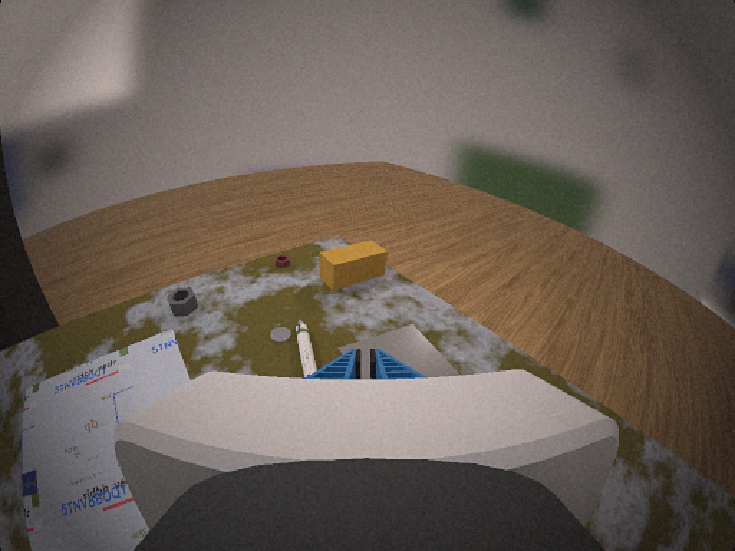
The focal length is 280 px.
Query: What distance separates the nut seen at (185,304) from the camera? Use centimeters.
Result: 26.3 centimeters
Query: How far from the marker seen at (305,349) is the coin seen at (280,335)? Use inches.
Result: 1.5 inches
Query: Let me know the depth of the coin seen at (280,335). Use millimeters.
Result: 262 millimeters
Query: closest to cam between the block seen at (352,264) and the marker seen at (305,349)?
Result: the marker
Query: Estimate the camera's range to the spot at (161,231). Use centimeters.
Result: 219.4 centimeters
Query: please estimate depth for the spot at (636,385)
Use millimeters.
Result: 1041 millimeters
